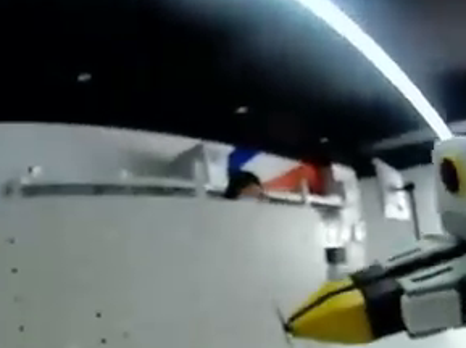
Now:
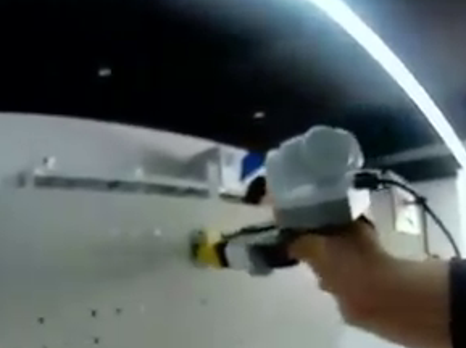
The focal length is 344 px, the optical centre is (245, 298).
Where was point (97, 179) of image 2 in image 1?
[84, 184]
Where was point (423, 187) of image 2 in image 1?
[410, 173]
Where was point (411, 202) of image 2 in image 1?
[400, 188]
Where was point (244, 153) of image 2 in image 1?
[230, 149]
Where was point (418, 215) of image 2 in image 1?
[407, 201]
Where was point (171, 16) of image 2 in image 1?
[150, 17]
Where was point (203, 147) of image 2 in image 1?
[189, 145]
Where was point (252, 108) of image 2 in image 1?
[236, 104]
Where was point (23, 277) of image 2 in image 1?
[5, 288]
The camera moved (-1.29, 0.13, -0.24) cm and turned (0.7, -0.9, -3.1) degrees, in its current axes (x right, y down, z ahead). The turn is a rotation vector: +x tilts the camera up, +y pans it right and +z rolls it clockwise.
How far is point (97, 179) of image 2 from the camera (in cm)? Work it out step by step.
In image 1: (84, 184)
Lens distortion: too large to triangulate
Depth by eye ≈ 216.4 cm
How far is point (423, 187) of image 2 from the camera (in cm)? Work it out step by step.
In image 1: (410, 173)
Lens distortion: too large to triangulate
Depth by eye ≈ 498.3 cm
